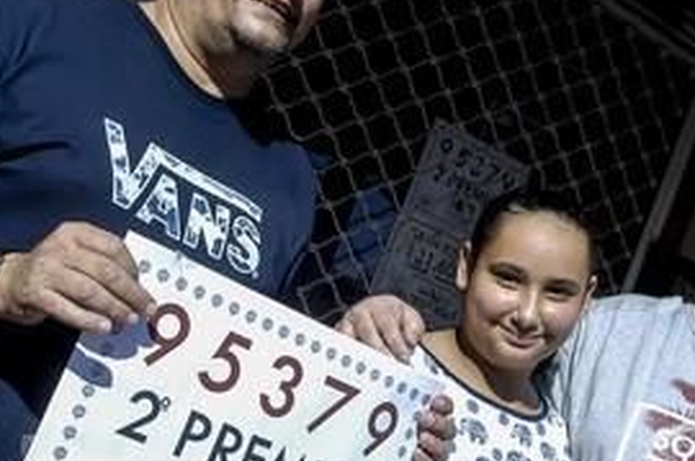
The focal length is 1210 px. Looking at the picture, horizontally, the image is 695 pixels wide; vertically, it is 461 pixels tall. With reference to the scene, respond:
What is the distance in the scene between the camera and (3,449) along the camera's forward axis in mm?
1622

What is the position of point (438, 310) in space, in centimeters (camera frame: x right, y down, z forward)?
(31, 27, 411)

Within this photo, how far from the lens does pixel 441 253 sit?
407 cm

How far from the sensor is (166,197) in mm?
1722

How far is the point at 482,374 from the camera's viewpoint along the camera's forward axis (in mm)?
2072

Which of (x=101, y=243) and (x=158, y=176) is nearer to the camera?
(x=101, y=243)

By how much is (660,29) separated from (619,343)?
97.5 inches

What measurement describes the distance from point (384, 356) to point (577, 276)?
418 millimetres

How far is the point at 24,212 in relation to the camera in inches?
65.5

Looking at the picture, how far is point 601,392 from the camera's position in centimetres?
220

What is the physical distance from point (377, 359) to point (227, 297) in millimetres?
276

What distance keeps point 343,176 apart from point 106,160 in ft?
7.15

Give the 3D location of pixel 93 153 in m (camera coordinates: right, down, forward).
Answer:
(-0.35, -0.10, 1.67)

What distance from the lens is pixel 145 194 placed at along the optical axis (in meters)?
1.70

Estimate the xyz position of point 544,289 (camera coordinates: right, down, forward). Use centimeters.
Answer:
(33, 10, 201)

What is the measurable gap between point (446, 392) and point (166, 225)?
0.53 m

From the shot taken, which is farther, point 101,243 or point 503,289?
point 503,289

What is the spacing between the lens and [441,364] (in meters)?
2.05

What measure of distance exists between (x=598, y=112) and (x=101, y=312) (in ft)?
10.6

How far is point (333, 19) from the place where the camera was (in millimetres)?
3750
